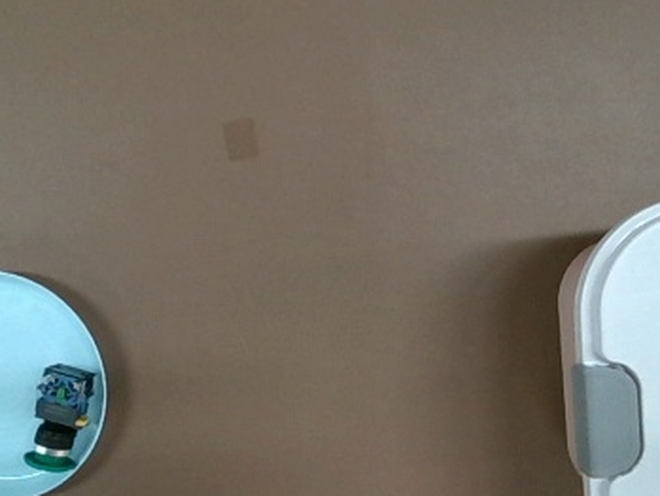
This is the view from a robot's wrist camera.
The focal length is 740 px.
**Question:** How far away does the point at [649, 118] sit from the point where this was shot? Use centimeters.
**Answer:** roughly 56.1 cm

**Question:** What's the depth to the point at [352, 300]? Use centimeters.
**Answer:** roughly 56.7 cm

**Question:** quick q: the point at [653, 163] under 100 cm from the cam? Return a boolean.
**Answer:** true

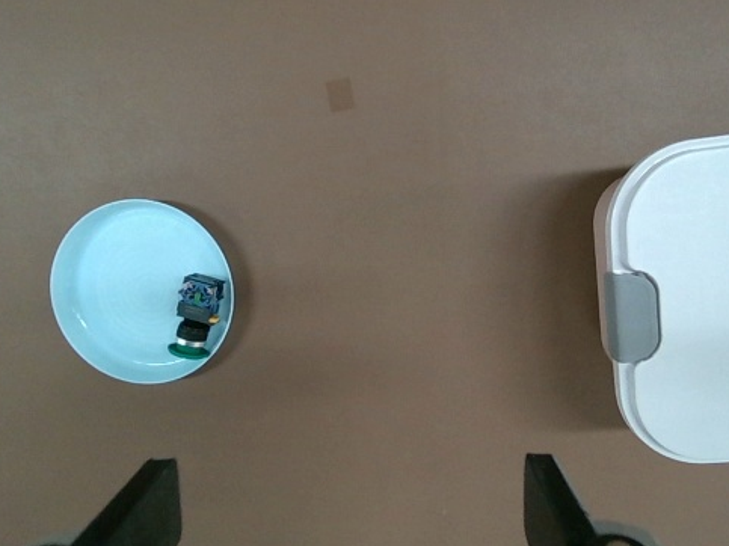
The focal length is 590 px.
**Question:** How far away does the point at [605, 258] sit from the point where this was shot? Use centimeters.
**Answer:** roughly 42.2 cm

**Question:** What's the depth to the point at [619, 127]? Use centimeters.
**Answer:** roughly 53.0 cm

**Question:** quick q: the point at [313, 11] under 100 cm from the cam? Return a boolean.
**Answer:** true

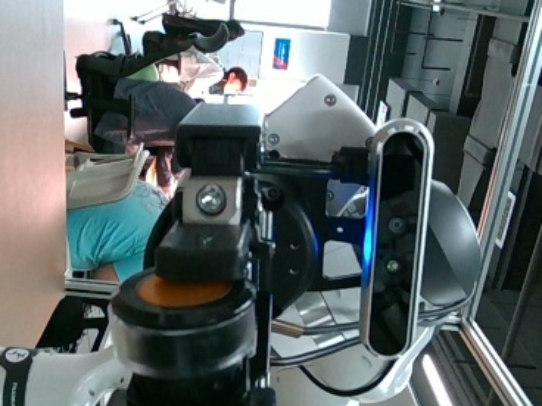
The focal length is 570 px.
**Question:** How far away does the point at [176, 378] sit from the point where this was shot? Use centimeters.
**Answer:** roughly 13.6 cm

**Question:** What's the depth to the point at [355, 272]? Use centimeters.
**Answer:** roughly 30.3 cm

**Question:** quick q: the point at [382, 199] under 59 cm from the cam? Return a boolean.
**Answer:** true

